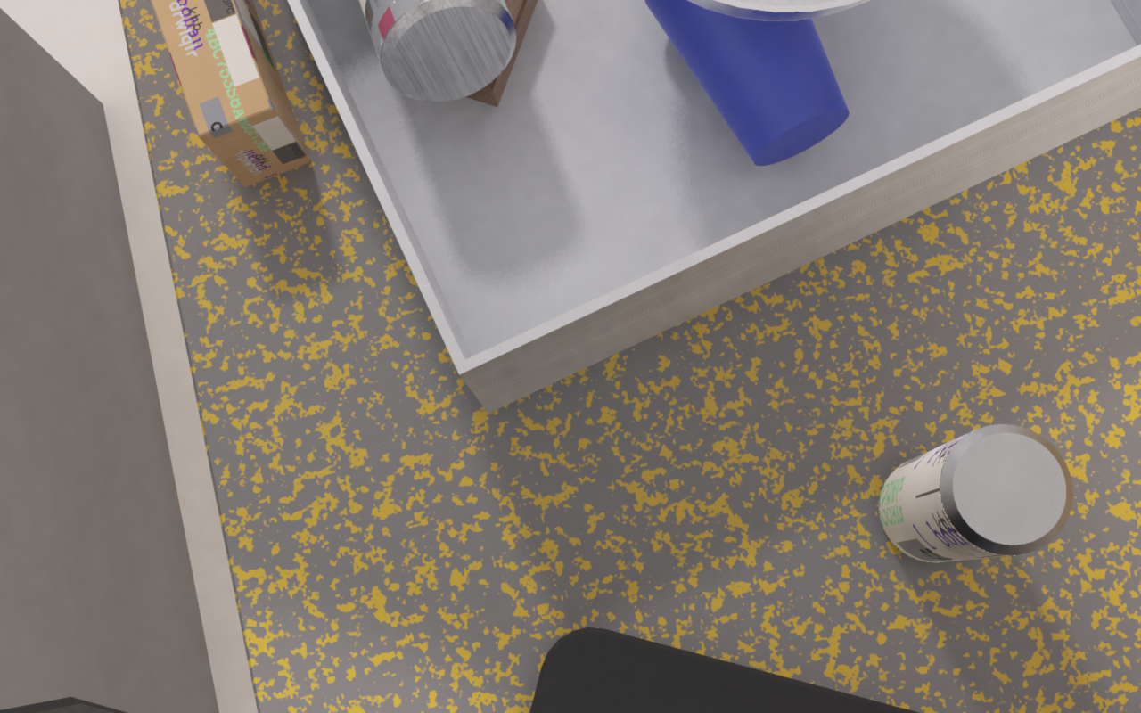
### Between the can @ (978, 497) and pixel (250, 589), which is nearer the lens?
The can @ (978, 497)

### Does pixel (319, 10) lie farther from the camera than pixel (242, 707)? Answer yes or no.
No

### How far does the camera sit from pixel (248, 94)?
About 613 mm

### I'd like the distance from the camera to pixel (139, 42).
About 706 mm

### is pixel (1116, 318) closer than 1500 mm to the camera
Answer yes or no.
Yes

### How far off is pixel (605, 110) from whoever took this picture?
About 684 mm

